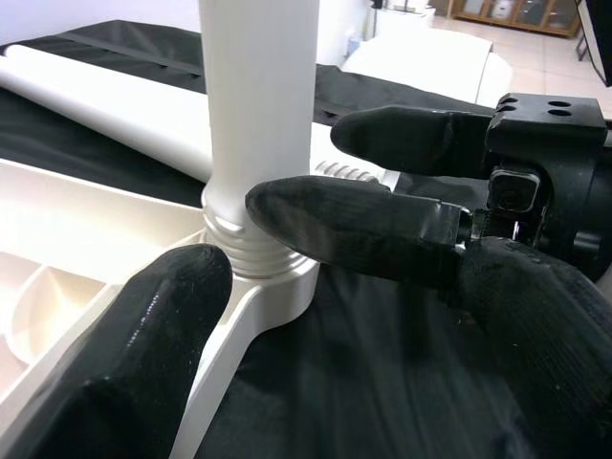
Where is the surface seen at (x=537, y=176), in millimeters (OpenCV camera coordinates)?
(67, -15, 113)

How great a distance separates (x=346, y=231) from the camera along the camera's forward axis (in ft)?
0.330

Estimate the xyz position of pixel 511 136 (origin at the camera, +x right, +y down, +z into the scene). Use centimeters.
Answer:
(6.1, -2.8, 11.7)

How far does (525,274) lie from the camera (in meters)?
0.071

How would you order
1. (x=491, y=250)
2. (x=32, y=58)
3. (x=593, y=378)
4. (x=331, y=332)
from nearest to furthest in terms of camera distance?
(x=593, y=378) < (x=491, y=250) < (x=331, y=332) < (x=32, y=58)

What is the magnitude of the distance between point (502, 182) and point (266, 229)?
0.071 metres

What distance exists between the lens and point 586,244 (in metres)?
0.105

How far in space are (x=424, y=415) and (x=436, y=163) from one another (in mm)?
104

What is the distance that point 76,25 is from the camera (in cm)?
48.7

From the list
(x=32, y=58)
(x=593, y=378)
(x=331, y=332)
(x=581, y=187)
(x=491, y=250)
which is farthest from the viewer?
(x=32, y=58)

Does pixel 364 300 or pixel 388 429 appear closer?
pixel 388 429

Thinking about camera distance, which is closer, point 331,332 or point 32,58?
point 331,332

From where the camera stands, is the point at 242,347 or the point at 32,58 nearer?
the point at 242,347

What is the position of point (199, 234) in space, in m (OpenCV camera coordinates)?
(-0.051, 0.004, 0.179)

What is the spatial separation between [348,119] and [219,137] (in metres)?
0.066

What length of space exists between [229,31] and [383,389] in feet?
0.483

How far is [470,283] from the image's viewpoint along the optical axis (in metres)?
0.087

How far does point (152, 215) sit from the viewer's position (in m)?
0.194

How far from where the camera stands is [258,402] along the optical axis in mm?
159

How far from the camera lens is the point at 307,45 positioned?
11.5 cm

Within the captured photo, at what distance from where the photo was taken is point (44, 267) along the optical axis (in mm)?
164

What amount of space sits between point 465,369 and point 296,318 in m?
0.079
